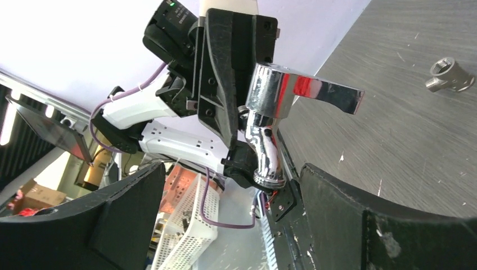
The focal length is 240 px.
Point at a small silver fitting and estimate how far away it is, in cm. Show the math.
Position in the image: (451, 78)
Edge pixels: (450, 57), (450, 88)
Size in the image = 88 - 57 = 31 px
True size ≈ 3.8 cm
Depth = focal length × true size / size in the image = 240 × 3.8 / 31 = 29.4 cm
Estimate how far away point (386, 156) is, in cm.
35.8
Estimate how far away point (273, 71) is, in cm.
13.5
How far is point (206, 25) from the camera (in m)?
0.201
